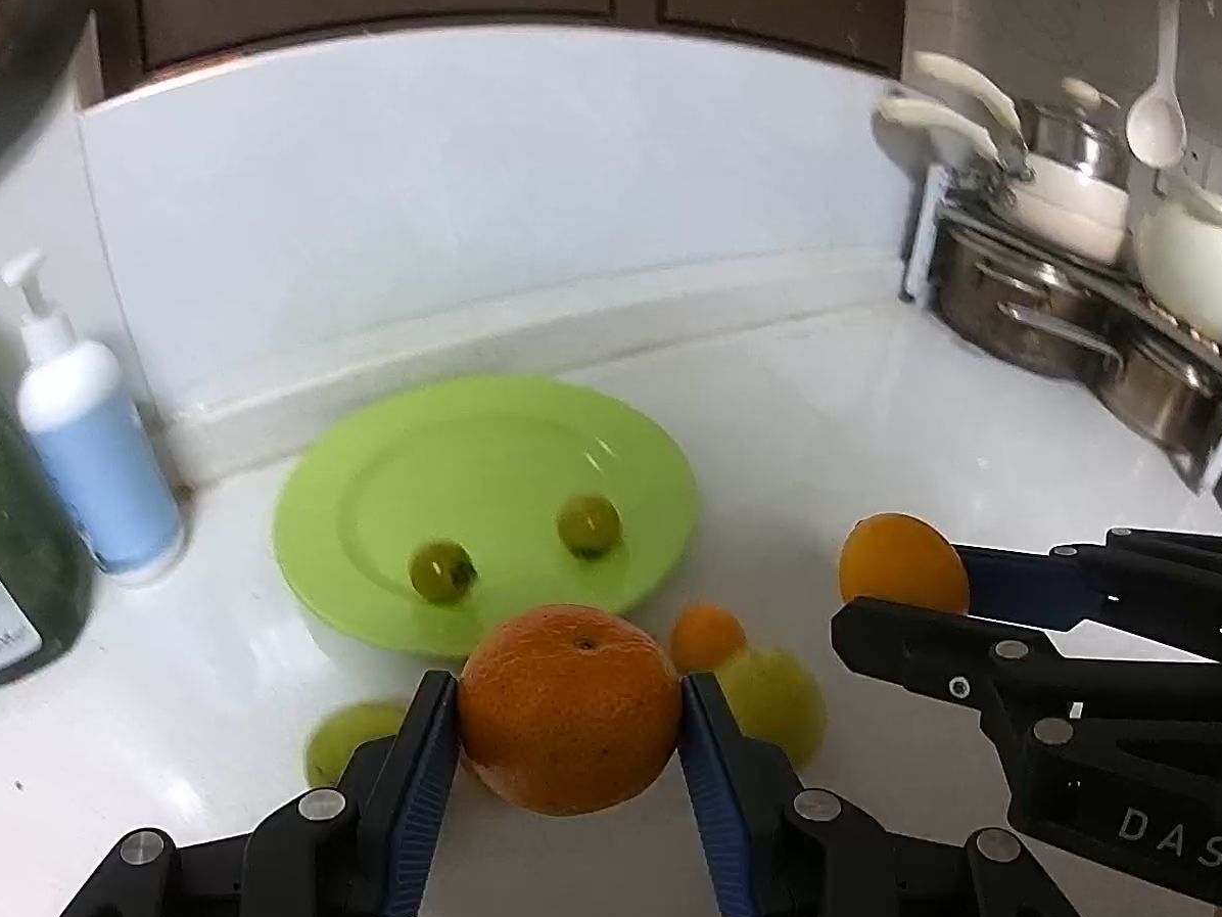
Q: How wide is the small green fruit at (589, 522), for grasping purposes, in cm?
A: ~2.9 cm
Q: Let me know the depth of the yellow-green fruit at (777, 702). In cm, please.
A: ~19.7 cm
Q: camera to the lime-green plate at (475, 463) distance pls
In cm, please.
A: ~36.0 cm
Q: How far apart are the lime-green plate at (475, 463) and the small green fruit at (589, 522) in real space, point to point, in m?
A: ~0.100 m
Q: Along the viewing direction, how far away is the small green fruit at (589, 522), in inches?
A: ~11.5 in
